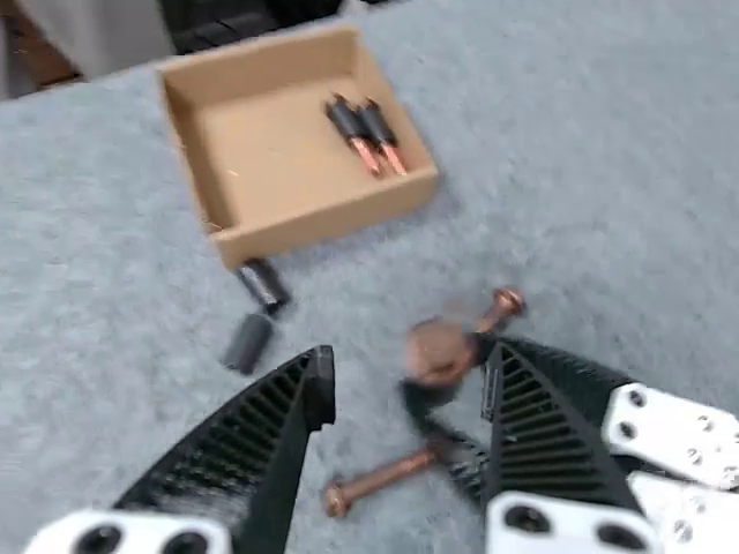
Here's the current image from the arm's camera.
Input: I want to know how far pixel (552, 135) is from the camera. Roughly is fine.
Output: approximately 413 mm
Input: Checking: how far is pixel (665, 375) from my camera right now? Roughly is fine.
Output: approximately 323 mm
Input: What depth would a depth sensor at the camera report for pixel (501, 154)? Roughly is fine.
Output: approximately 407 mm
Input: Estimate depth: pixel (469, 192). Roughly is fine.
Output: approximately 392 mm
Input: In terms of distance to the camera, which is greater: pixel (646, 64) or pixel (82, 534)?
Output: pixel (646, 64)
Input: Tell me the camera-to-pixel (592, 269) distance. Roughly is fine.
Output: approximately 359 mm
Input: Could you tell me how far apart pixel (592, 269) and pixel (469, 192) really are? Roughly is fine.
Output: approximately 102 mm
